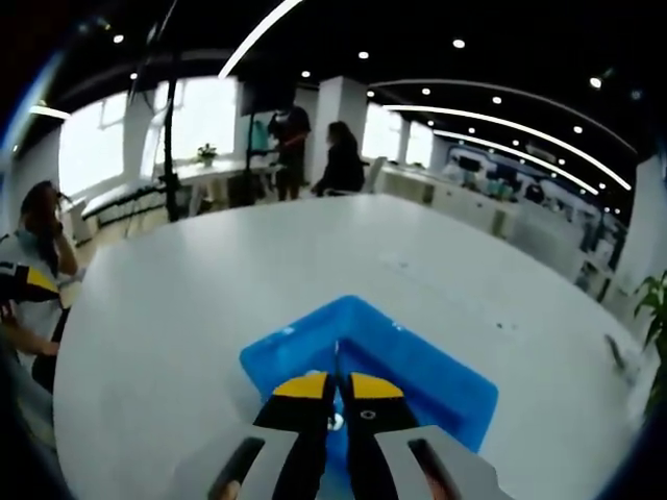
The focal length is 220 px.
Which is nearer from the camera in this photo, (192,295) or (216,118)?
(192,295)

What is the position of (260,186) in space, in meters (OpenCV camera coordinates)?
(-0.772, -0.790, 2.044)

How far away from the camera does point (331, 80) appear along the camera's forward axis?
110.19 inches

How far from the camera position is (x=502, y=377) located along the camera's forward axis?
0.601 ft

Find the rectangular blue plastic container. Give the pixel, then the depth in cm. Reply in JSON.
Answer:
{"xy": [439, 392], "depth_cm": 15.7}

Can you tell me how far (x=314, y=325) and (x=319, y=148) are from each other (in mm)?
4018

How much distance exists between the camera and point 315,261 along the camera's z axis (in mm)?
376

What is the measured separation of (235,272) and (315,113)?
15.184 feet

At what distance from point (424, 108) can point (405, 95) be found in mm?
553

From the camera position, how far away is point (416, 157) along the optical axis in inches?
207.82

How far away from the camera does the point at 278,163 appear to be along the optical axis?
2.116 metres

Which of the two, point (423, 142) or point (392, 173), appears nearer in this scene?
point (392, 173)

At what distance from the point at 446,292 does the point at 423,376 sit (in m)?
0.205

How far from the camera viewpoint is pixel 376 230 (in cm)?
54.4

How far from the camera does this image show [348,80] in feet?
8.967

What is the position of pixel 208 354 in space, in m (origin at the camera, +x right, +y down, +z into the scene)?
(-0.131, 0.092, 0.186)

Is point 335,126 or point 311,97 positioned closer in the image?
point 335,126

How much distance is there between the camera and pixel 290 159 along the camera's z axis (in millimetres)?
2164
